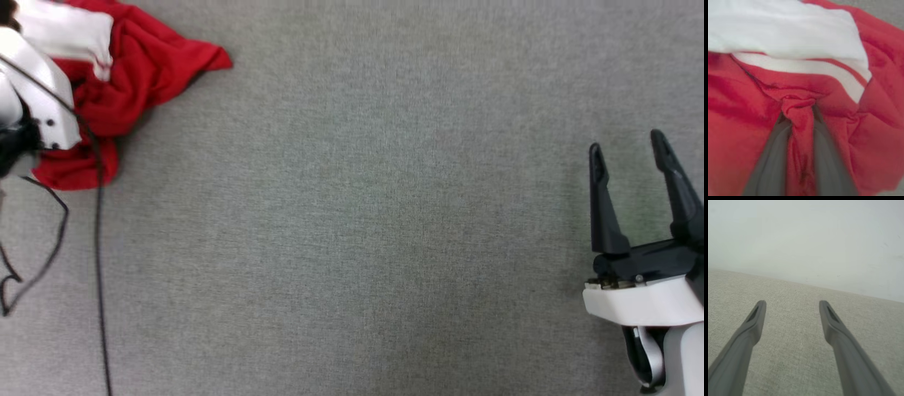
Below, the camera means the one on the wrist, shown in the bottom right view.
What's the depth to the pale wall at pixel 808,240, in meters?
0.445 meters.
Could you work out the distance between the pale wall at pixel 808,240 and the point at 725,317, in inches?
14.2 inches.
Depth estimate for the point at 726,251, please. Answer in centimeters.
52.2 centimeters.
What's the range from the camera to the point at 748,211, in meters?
0.432 meters.
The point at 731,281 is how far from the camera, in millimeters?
302 millimeters.
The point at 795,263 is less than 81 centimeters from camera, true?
Yes.
